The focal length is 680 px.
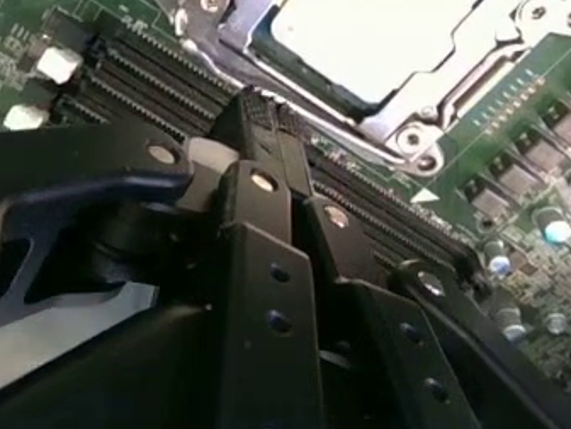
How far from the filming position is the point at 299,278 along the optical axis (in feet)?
0.31

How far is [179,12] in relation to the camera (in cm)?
17.2

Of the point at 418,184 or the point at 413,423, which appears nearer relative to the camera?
the point at 413,423

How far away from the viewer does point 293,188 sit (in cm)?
13.0

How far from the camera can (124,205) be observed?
0.335 feet

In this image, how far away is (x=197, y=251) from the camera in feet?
0.37

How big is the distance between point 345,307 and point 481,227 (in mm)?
132

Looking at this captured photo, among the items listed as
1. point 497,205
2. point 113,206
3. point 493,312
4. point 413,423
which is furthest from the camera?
point 493,312

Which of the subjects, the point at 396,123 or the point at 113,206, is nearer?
the point at 113,206

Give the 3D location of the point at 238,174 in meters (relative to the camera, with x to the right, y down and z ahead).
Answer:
(-0.008, -0.007, 0.117)

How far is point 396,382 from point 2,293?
5.2 centimetres

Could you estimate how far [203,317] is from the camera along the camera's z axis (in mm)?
87

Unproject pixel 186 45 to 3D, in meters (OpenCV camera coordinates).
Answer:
(-0.027, -0.045, 0.177)

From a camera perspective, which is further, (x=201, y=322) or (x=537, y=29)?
(x=537, y=29)

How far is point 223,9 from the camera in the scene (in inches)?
6.74

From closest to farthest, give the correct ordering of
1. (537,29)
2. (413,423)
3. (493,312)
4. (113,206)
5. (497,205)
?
1. (413,423)
2. (113,206)
3. (537,29)
4. (497,205)
5. (493,312)

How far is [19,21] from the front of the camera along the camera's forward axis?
17.6 cm

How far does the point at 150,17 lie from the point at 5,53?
0.143 ft

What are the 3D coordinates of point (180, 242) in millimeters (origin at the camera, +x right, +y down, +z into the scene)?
(-17, 5, 111)

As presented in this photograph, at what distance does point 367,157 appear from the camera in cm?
20.4

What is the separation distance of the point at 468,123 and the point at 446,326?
102mm
